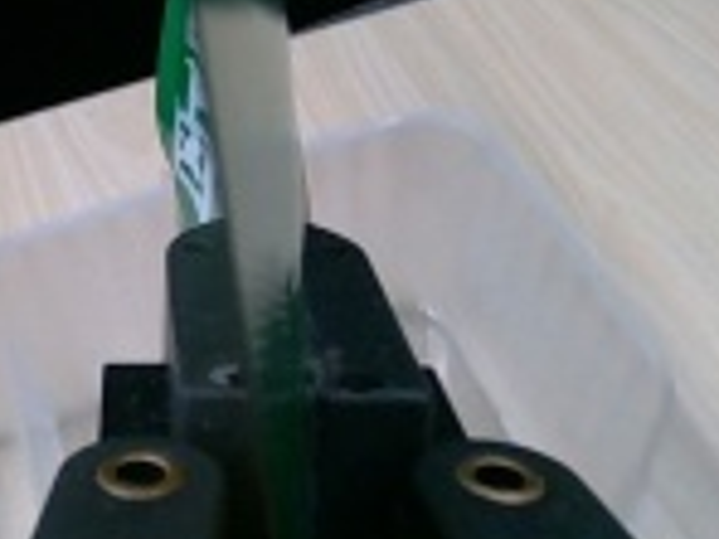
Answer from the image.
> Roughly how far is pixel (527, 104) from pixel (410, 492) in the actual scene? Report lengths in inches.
The distance is about 17.4 in.
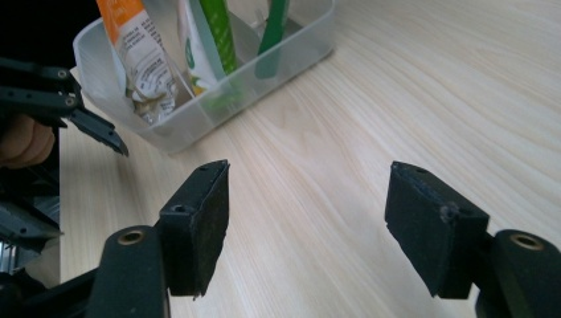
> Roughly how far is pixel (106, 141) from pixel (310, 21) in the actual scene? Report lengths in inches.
The distance is about 10.2 in.
